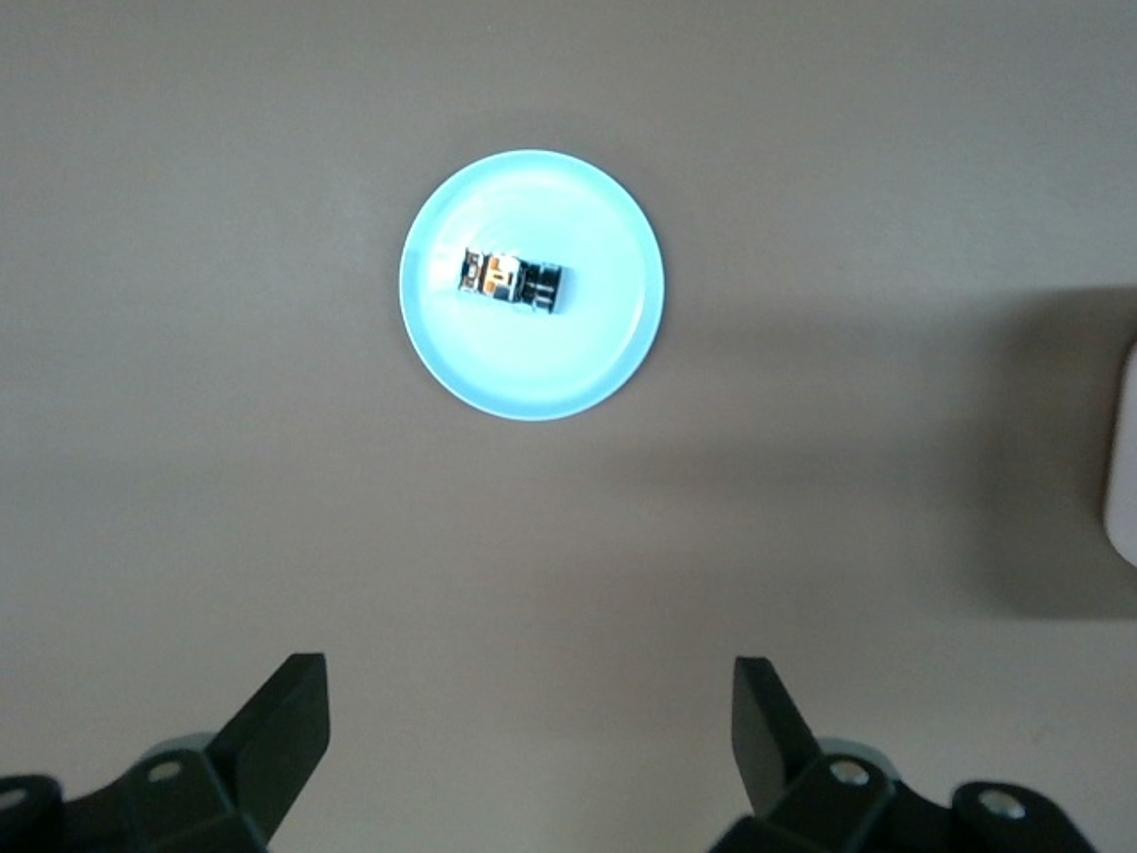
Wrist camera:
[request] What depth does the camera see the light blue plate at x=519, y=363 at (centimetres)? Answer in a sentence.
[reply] Looking through the camera, the light blue plate at x=519, y=363 is about 50.3 cm away.
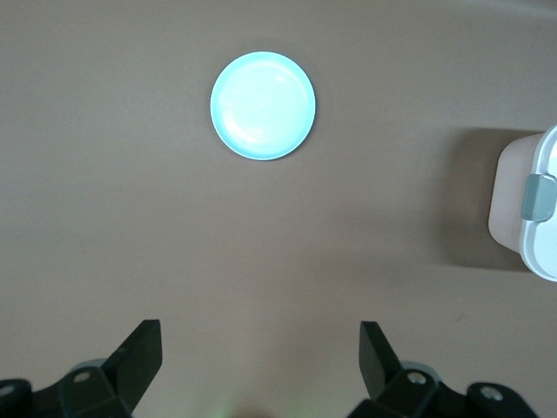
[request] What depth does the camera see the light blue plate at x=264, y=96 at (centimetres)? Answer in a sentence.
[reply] Looking through the camera, the light blue plate at x=264, y=96 is about 59.8 cm away.
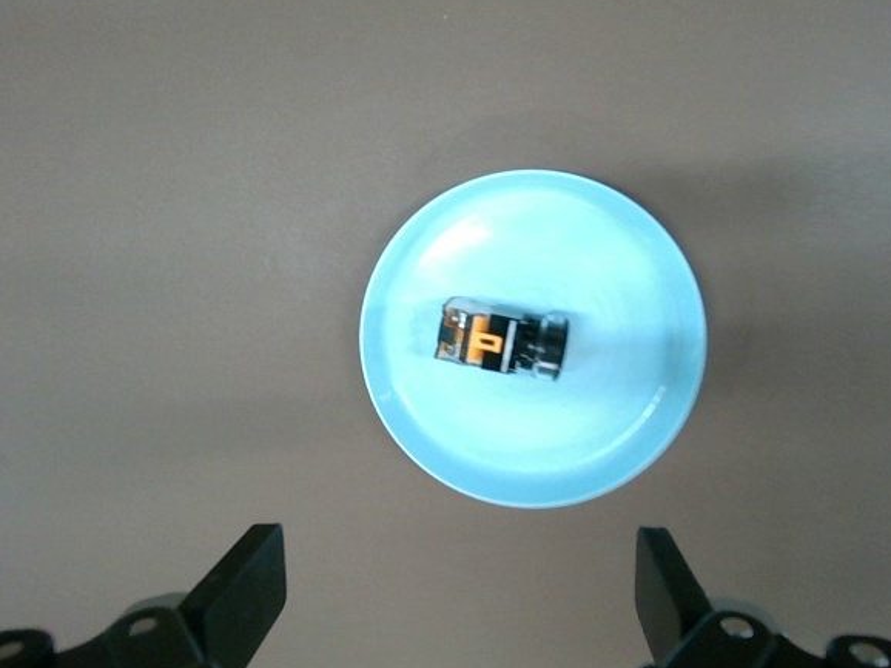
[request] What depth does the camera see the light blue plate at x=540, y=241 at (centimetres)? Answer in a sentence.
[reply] Looking through the camera, the light blue plate at x=540, y=241 is about 31.9 cm away.
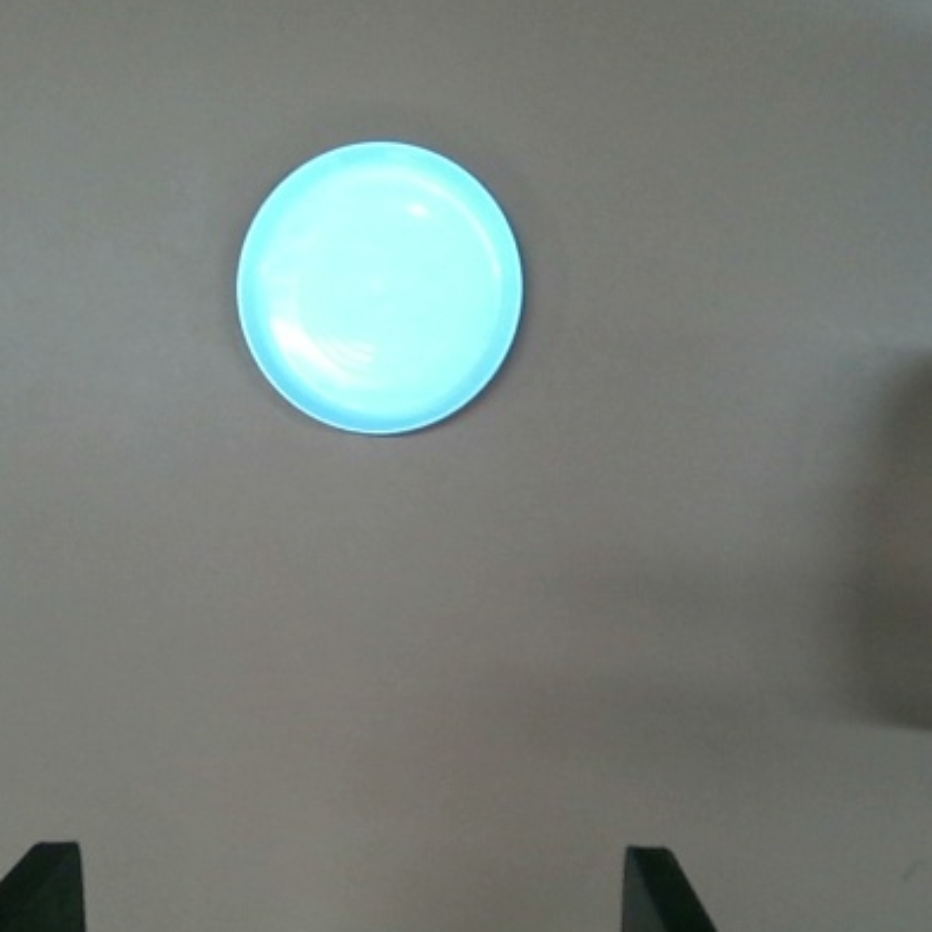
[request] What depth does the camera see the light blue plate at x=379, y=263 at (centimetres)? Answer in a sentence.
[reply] Looking through the camera, the light blue plate at x=379, y=263 is about 60.1 cm away.
